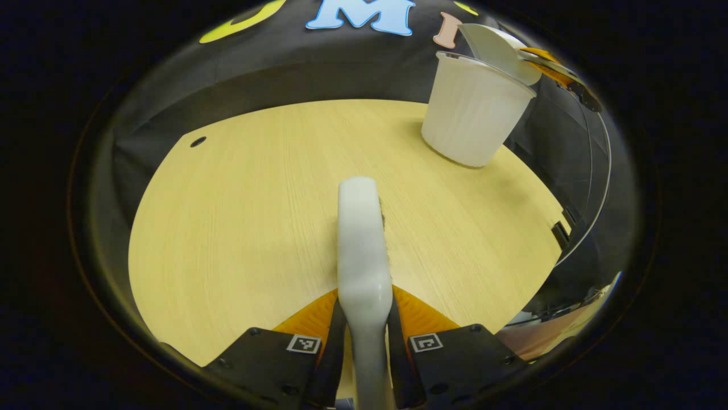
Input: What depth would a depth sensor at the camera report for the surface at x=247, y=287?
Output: 16.4 centimeters
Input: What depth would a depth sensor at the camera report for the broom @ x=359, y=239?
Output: 13.0 centimeters
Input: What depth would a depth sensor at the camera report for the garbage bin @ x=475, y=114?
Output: 24.3 centimeters
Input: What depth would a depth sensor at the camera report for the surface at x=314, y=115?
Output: 43.0 centimeters
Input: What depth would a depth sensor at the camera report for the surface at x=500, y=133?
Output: 25.4 centimeters
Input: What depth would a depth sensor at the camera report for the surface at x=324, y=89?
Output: 46.5 centimeters
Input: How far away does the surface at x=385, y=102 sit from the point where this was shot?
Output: 55.0 centimeters
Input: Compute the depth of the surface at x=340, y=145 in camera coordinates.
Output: 34.4 centimeters
